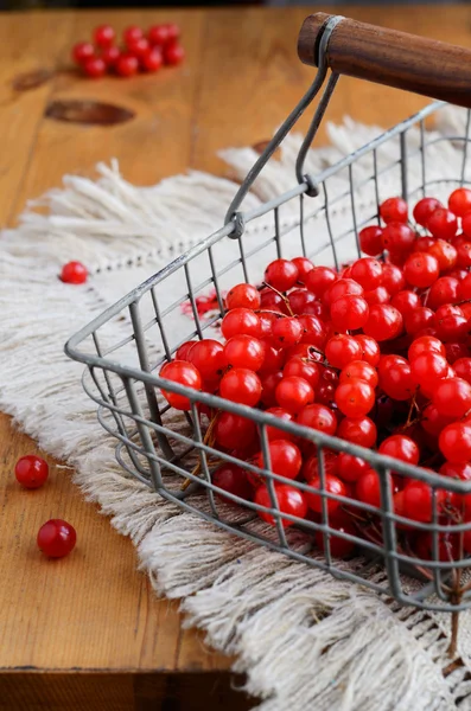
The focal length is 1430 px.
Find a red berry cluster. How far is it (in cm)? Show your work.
Location: (129, 51)
Edge pixels: (72, 58), (180, 45)
Span in the image = √((180 − 72)² + (58 − 45)²) = 109 px
Physical span ≈ 3.8 cm
Depth = focal length × physical span ÷ span in the image = 1430 × 3.8 ÷ 109 = 49.9 cm
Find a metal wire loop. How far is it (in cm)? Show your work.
Location: (293, 122)
Edge pixels: (229, 236), (343, 18)
Span in the image = √((343 − 229)² + (236 − 18)²) = 246 px
Physical span ≈ 5.2 cm
Depth = focal length × physical span ÷ span in the image = 1430 × 5.2 ÷ 246 = 30.2 cm
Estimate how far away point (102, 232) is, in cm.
39.6
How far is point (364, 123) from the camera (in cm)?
45.8
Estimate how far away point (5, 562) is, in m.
0.294
